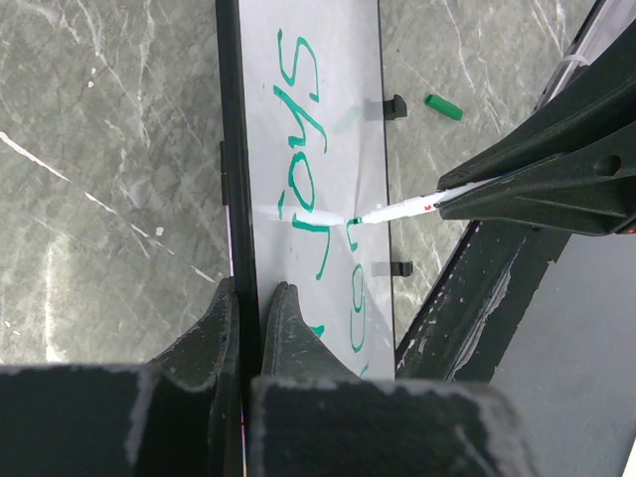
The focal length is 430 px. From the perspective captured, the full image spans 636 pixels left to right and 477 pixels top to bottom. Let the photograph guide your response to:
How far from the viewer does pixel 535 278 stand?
1.696ft

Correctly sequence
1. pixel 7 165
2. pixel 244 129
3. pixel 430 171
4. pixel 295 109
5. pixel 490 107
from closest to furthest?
pixel 244 129 → pixel 295 109 → pixel 7 165 → pixel 430 171 → pixel 490 107

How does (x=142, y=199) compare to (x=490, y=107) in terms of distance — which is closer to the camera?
(x=142, y=199)

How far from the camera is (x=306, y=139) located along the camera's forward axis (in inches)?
7.15

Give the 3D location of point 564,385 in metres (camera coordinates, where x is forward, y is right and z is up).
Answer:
(0.548, 0.302, -0.180)

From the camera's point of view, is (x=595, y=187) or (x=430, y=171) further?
(x=430, y=171)

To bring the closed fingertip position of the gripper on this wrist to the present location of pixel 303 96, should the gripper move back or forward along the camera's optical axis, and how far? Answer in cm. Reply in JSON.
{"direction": "forward", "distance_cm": 3.2}

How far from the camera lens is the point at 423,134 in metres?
0.45

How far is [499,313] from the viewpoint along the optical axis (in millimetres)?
493

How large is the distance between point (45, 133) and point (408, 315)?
0.36 m

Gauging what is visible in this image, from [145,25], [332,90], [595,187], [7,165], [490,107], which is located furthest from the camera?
[490,107]

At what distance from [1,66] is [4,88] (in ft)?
0.05

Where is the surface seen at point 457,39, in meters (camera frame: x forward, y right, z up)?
(0.464, 0.146, 0.210)

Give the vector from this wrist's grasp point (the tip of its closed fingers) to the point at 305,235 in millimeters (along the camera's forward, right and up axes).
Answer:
(26, 13, 20)

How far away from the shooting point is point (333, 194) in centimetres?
22.0

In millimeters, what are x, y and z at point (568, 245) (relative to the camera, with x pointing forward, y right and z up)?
(544, 303, -9)

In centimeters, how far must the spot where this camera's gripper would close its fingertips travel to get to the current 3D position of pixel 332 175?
9.1

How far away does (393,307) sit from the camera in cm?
40.5

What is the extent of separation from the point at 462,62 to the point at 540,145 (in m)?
0.31

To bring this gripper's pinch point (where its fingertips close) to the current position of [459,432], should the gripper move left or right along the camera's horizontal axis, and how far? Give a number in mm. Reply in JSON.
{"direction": "right", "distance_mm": 29}

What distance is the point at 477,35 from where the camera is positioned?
0.48 meters

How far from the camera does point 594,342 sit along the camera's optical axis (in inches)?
22.48

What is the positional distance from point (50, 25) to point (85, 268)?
180 millimetres

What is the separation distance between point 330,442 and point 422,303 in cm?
43.6

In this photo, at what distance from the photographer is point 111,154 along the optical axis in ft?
1.03

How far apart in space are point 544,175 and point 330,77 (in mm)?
112
